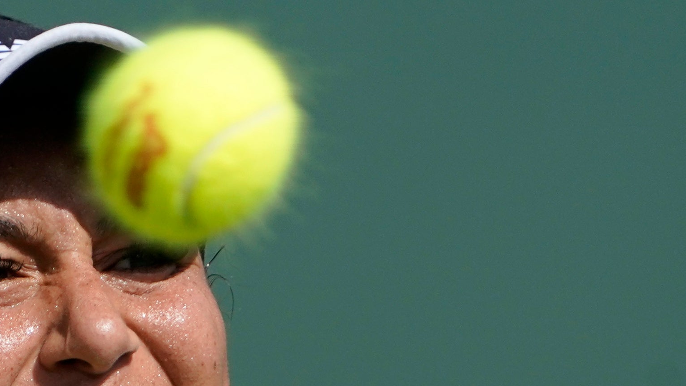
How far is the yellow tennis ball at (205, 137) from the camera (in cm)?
884.2
